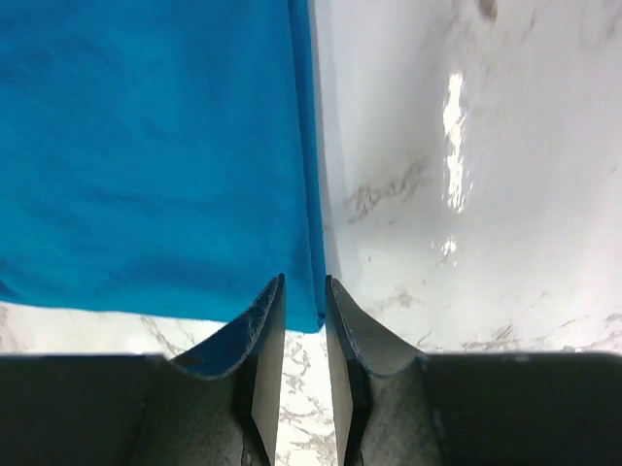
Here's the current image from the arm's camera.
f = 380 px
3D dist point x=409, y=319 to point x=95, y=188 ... 16.2 cm
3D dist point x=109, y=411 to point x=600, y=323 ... 19.4 cm
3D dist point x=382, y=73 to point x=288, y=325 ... 12.7 cm
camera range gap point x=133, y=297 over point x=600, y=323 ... 4.6 cm
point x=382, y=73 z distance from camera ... 13.1 cm
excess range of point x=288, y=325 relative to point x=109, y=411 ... 16.4 cm
